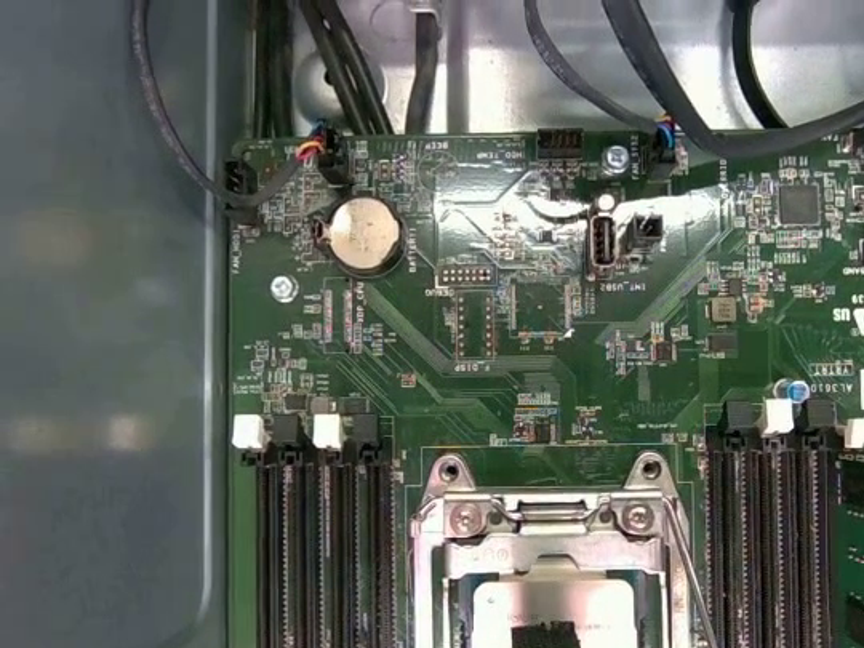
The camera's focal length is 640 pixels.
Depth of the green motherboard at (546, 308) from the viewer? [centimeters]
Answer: Roughly 17.9 cm
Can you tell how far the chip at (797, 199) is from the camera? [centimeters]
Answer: Roughly 17.9 cm
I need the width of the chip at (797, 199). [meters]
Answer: Roughly 0.012 m
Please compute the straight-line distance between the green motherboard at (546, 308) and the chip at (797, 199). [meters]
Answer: Roughly 0.078 m
